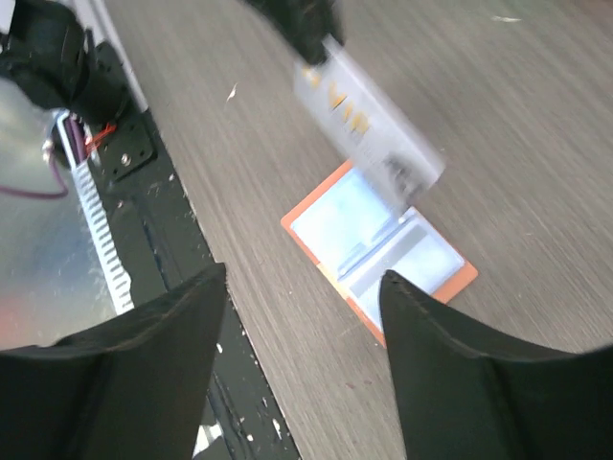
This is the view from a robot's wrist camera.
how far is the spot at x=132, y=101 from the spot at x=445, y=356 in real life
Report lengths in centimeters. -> about 49.5 centimeters
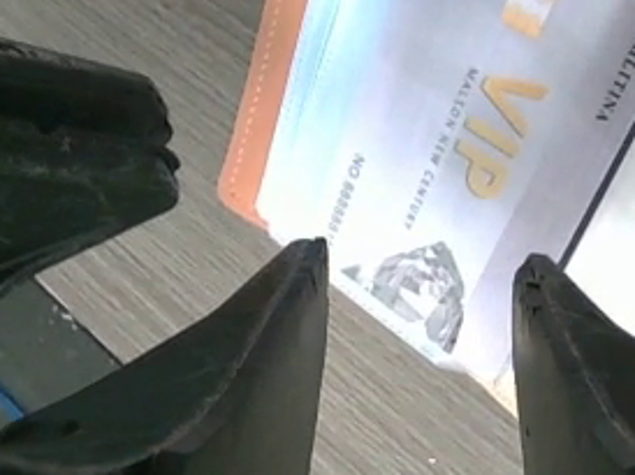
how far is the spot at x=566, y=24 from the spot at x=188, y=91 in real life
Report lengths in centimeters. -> about 11.2 centimeters
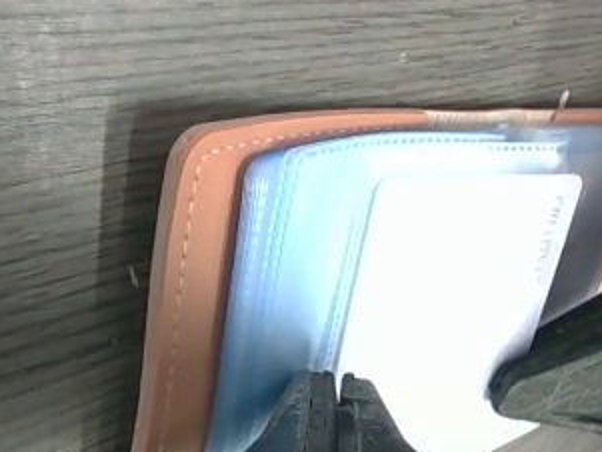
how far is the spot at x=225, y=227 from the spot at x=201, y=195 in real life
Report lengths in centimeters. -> about 0.7 centimeters
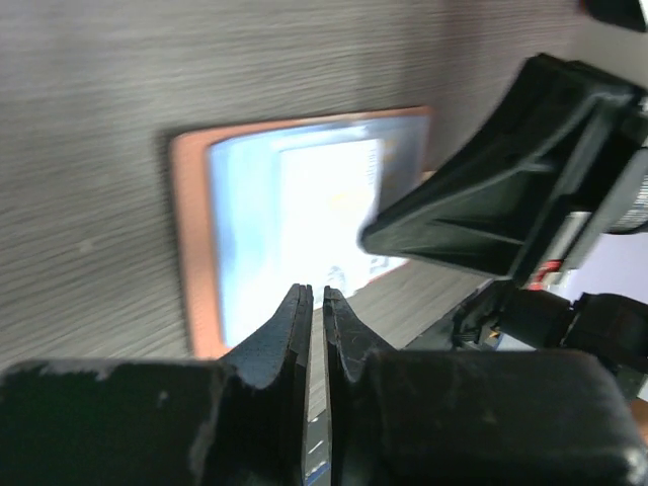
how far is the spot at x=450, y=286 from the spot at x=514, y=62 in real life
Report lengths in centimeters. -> about 18.4 centimeters
